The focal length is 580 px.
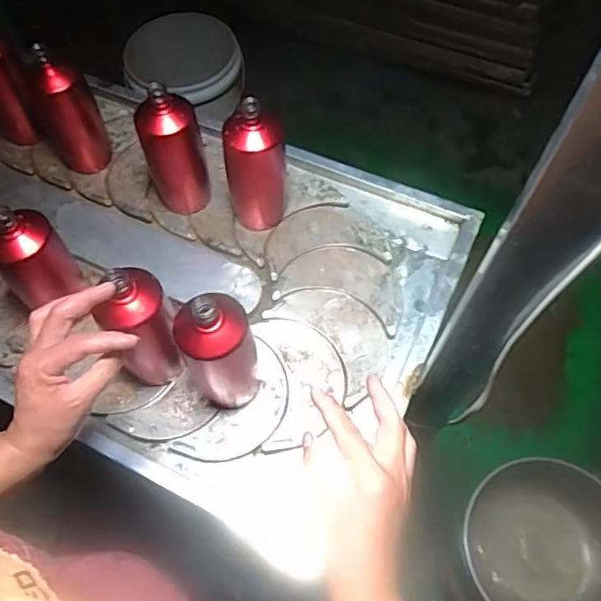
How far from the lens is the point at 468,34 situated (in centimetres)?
172.9

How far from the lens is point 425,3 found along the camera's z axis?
5.544 ft

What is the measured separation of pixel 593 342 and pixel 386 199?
864 millimetres

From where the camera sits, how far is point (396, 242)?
87.4 cm

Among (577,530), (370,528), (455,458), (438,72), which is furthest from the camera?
(438,72)

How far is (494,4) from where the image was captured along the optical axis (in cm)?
163.1

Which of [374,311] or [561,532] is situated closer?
[374,311]

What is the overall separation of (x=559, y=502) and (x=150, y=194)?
1.005m

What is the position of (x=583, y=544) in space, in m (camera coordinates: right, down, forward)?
(0.554, 0.480, 1.161)

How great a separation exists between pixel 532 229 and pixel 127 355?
502 millimetres

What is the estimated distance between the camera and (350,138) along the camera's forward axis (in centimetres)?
186.6

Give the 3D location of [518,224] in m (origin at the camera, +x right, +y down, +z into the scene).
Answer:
(0.150, -0.053, 0.407)

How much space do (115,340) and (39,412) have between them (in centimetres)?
8.1

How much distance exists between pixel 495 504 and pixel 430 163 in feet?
3.503

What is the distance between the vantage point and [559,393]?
154.2cm

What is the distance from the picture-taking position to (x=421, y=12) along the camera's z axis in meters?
1.710

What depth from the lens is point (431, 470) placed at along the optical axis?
4.725ft

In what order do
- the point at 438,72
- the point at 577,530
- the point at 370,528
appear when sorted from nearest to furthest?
the point at 370,528
the point at 577,530
the point at 438,72

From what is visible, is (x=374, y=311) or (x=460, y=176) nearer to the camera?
(x=374, y=311)

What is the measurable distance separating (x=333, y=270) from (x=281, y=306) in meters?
0.095

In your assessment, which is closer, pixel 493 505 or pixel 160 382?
pixel 160 382

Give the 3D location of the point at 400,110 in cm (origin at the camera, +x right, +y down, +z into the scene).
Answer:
(31.8, -60.9, 187.2)

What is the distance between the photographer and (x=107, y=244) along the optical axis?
829 millimetres
